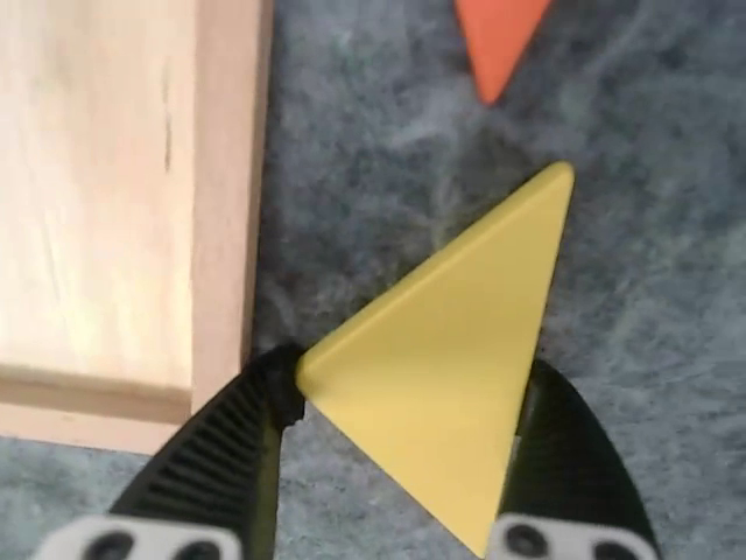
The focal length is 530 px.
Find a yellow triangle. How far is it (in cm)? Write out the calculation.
Position in the image: (421, 378)
Edges: (350, 320), (530, 362)
Size in the image = sqrt((530 - 350)^2 + (362 - 320)^2) = 185 px
Physical size ≈ 3.8 cm
Distance from the camera = focal length * physical size / size in the image = 530 * 3.8 / 185 = 10.9 cm
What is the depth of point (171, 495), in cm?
8.1
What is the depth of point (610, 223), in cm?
10.2
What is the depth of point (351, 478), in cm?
13.6
